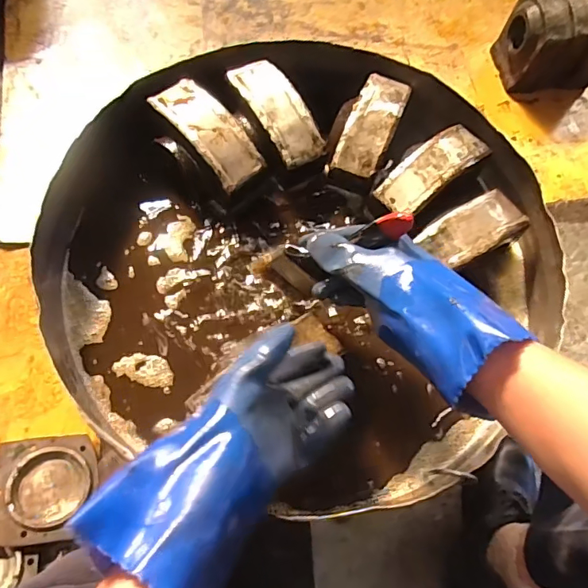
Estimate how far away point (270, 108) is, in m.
0.617
